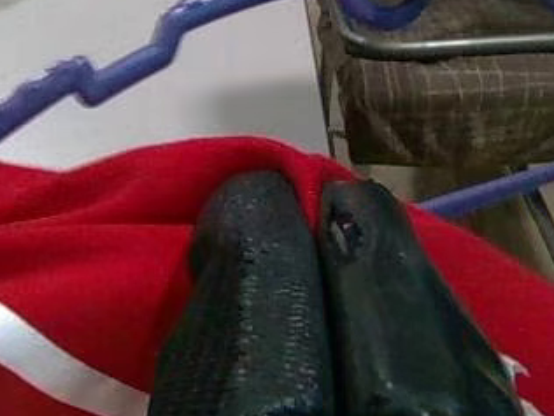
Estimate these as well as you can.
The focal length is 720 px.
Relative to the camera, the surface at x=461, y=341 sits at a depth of 0.065 meters.
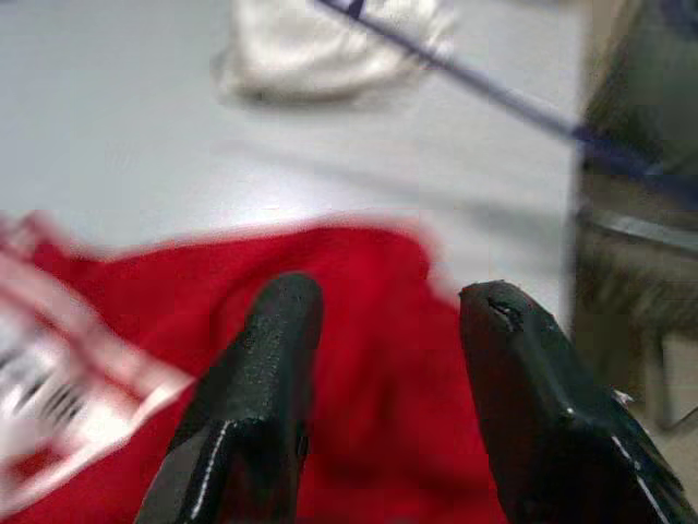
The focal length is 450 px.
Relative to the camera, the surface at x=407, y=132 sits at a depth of 0.362 meters.
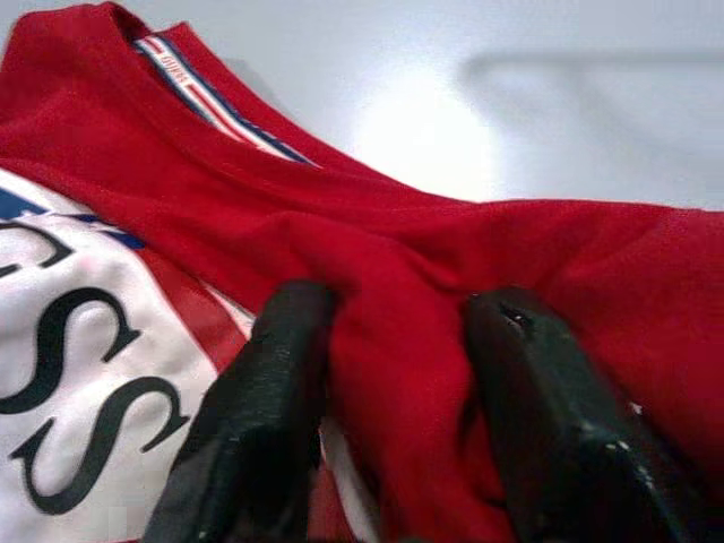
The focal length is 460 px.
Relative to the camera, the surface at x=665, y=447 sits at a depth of 0.062 meters.
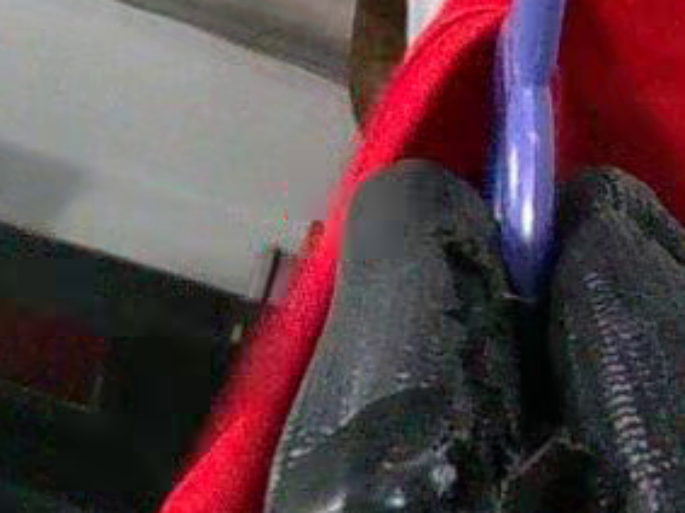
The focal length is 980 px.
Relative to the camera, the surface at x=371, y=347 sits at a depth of 0.066 meters.
